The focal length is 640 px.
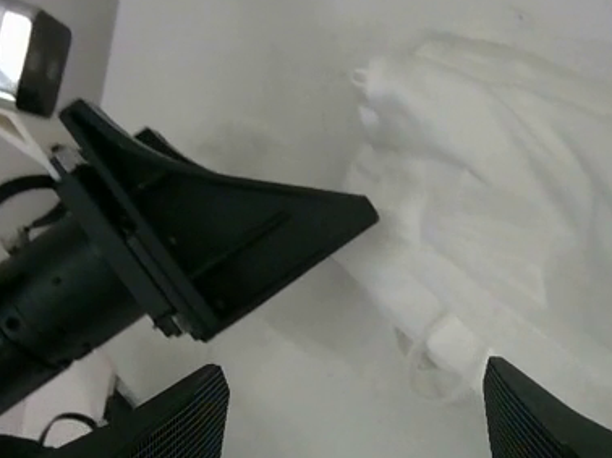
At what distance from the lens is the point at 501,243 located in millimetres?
269

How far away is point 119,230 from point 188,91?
11.04 inches

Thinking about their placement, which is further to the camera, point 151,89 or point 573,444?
point 151,89

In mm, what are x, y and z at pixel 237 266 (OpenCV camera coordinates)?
(-26, 15, 253)

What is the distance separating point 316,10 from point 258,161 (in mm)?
98

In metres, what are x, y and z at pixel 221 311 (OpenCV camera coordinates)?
(-0.032, 0.032, 0.251)

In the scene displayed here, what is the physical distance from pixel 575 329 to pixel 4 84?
23.8 centimetres

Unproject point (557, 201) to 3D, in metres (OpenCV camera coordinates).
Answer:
(0.101, -0.011, 0.249)

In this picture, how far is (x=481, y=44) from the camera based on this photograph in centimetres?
28.9

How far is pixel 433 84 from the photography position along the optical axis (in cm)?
29.6

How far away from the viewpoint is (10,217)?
2.205 ft

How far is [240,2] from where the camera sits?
1.502 ft

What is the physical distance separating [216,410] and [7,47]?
0.617 feet

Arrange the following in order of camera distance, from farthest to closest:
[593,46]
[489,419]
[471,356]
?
[471,356]
[593,46]
[489,419]

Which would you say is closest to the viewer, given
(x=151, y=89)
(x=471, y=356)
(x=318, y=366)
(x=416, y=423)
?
(x=471, y=356)

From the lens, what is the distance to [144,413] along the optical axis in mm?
112

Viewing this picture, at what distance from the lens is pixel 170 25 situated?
0.539 meters

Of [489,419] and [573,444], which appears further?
[489,419]

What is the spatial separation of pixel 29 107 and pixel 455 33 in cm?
18.6

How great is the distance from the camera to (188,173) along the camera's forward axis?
247 mm

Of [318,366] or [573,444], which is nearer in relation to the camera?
[573,444]

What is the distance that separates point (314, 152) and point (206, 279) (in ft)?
0.484

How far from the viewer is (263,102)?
0.424 meters
